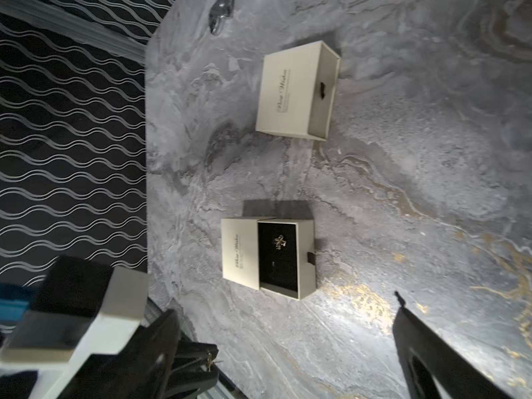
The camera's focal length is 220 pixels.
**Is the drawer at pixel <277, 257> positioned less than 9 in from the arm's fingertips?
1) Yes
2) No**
1

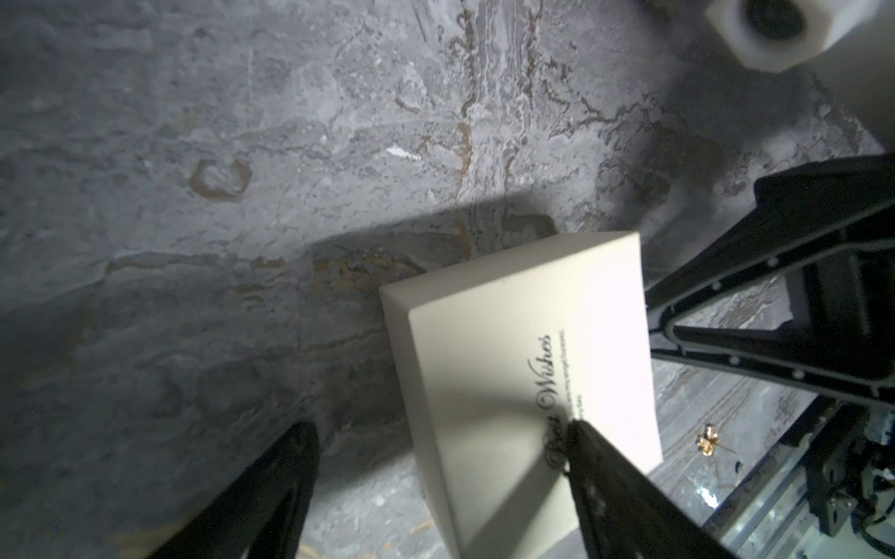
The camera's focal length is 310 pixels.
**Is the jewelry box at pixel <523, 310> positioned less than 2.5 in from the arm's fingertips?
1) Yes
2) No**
1

